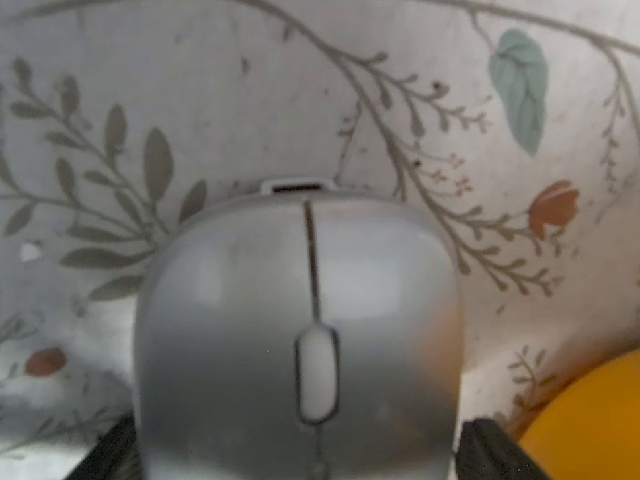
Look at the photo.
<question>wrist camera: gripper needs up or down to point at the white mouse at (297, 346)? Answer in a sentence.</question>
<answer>In the wrist camera frame, the gripper points at the white mouse at (297, 346) by going up.</answer>
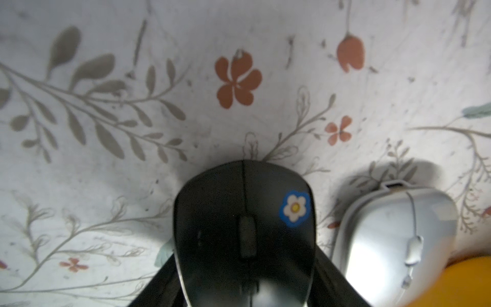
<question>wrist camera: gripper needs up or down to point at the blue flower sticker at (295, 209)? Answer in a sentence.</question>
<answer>In the wrist camera frame, the gripper points at the blue flower sticker at (295, 209) by going up.</answer>
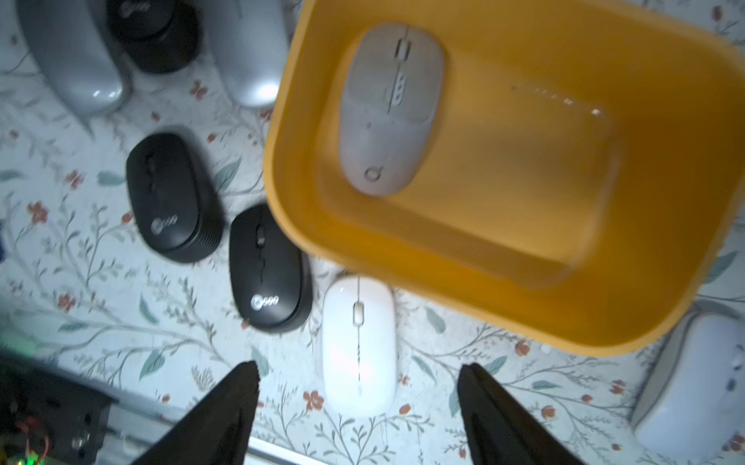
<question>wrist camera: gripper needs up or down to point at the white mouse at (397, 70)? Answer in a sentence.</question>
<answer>In the wrist camera frame, the gripper points at the white mouse at (397, 70) by going up.</answer>
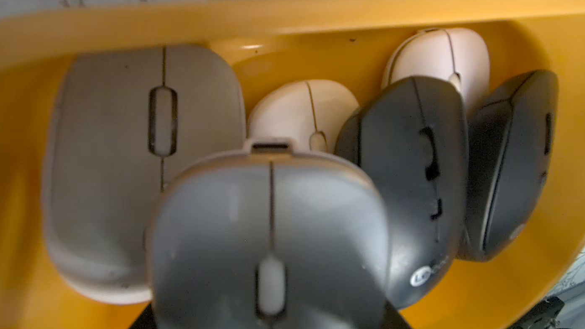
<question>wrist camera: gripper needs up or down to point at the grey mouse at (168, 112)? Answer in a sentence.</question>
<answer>In the wrist camera frame, the gripper points at the grey mouse at (168, 112) by going up.</answer>
